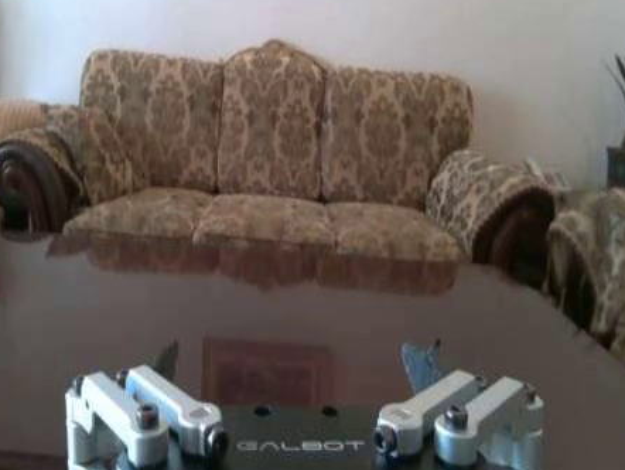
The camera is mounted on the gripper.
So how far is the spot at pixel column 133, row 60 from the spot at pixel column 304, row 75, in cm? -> 90.8
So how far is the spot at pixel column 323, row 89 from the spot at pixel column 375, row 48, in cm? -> 45.1
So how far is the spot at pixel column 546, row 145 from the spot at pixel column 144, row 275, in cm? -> 244.9
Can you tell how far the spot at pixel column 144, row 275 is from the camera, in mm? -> 1212
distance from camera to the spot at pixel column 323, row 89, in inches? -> 95.2
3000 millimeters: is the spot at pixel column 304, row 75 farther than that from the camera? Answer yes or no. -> no
